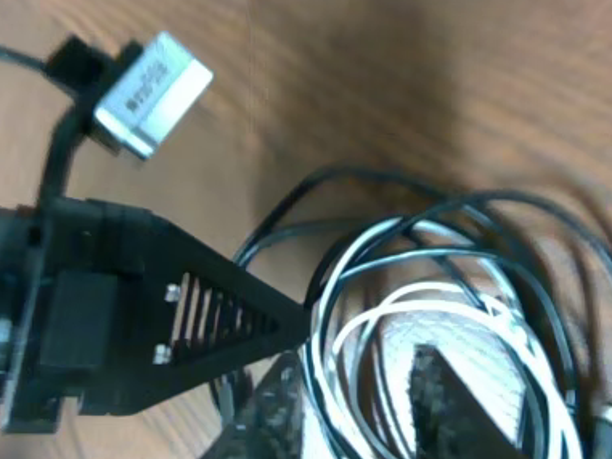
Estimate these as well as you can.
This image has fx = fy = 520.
Estimate depth: the point at x=95, y=209. Use a full sentence.
The camera sees the point at x=95, y=209 at a depth of 15.6 centimetres.

Tell me the distance from the camera to the point at x=490, y=252. Use a full sentence.
Relative to the camera, the point at x=490, y=252 sits at a depth of 20.9 centimetres.

Ranking the point at x=580, y=26 and the point at x=346, y=353 by distance from the camera, which comes out farther? Use a full sentence.
Of the point at x=580, y=26 and the point at x=346, y=353, the one sitting further away is the point at x=346, y=353.

